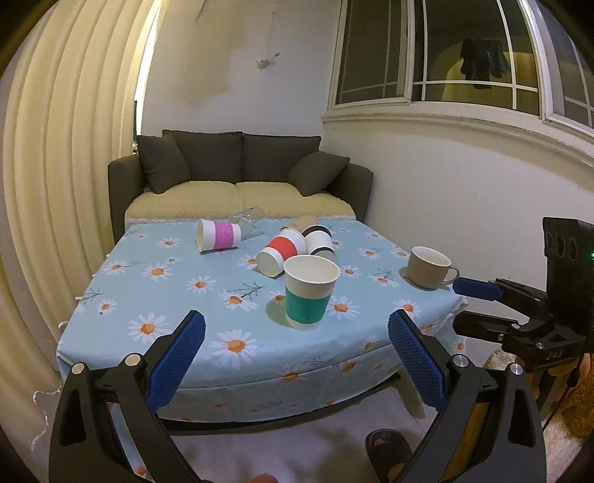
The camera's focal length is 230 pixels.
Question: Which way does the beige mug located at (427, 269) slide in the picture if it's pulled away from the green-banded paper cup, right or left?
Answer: Right

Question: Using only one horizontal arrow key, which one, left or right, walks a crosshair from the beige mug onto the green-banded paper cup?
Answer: Left

